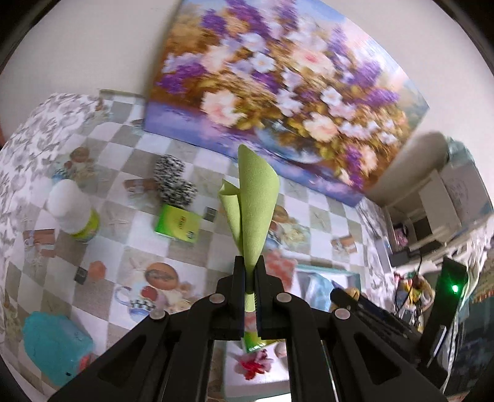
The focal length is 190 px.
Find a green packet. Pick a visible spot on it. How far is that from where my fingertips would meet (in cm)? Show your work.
Where the fingertips would meet: at (245, 261), depth ≈ 13.1 cm
Green packet: at (177, 223), depth ≈ 27.0 cm
Ahead = object depth - fingertip depth = 27.0 - 13.1 = 13.9 cm
Right of the fingertips ≈ -10.2 cm
Down from the fingertips ≈ -1.9 cm
Straight-line distance = √(ahead² + right² + down²) = √(13.9² + (-10.2)² + (-1.9)²) = 17.3 cm
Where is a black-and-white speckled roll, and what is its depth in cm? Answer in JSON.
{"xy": [174, 179], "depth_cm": 29.7}
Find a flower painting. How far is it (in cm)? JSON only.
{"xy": [278, 80], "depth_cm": 28.3}
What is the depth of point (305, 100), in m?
0.308
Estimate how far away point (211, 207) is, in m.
0.330
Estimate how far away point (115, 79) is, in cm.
31.7
